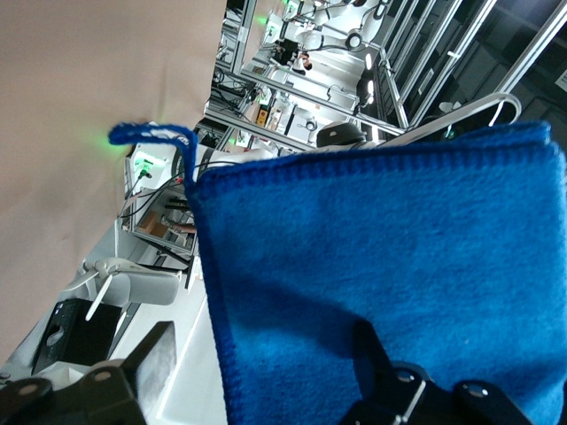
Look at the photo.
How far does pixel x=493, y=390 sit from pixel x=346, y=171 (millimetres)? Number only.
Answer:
83
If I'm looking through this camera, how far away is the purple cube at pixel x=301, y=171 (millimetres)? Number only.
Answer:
Not in view
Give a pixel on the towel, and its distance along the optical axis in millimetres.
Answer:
x=381, y=248, 136 millimeters
